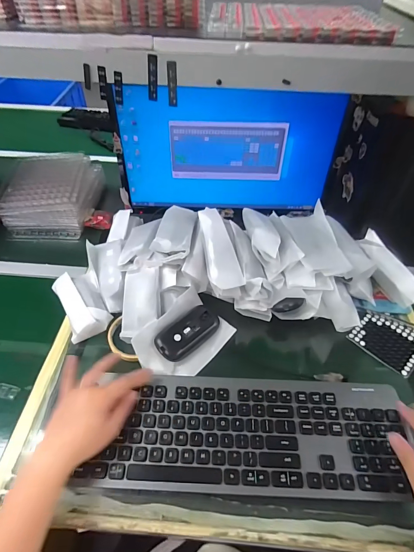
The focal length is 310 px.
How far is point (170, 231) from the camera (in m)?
0.53
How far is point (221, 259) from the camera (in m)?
0.50
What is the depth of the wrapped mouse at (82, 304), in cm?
52.7
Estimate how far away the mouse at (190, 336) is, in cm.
49.7
